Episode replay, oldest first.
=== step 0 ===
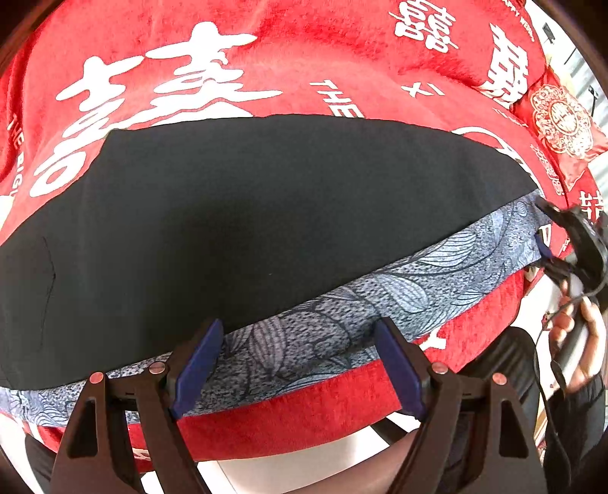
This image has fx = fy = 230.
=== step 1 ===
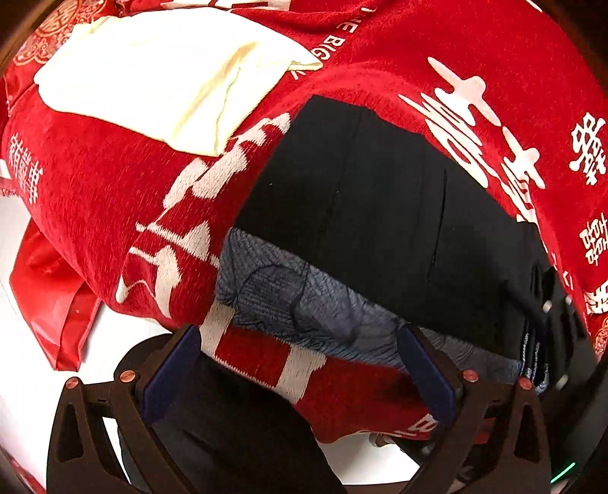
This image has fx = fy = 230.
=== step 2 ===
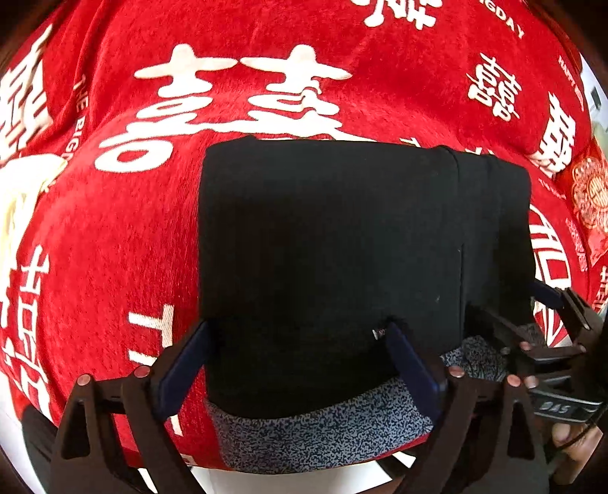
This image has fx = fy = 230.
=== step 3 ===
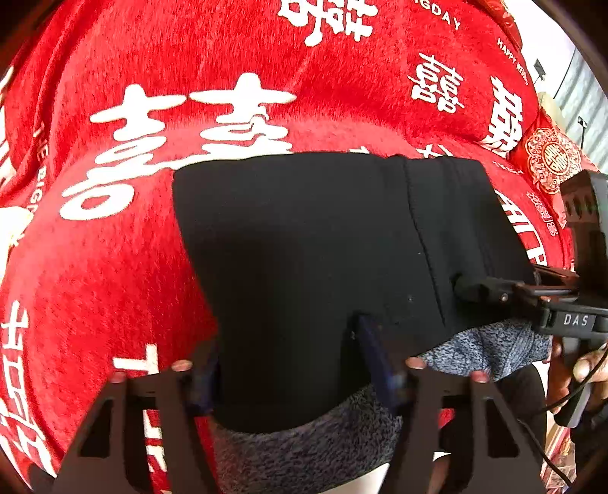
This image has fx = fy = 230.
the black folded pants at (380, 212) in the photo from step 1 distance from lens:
13.5 centimetres.
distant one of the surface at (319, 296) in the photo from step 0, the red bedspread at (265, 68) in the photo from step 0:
The red bedspread at (265, 68) in the photo from step 0.
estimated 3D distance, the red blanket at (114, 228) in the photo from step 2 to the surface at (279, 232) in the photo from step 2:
16.2 centimetres.
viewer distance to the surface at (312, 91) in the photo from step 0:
22.5 centimetres.
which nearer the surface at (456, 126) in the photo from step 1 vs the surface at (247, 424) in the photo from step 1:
The surface at (247, 424) in the photo from step 1.
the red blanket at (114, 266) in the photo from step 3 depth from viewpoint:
15.5 centimetres.
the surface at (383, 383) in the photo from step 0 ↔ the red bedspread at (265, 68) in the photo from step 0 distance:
39.1 centimetres.
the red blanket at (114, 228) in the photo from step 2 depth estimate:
16.2 centimetres.
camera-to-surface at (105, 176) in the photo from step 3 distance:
22.1 centimetres.
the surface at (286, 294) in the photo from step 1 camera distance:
11.9 centimetres.
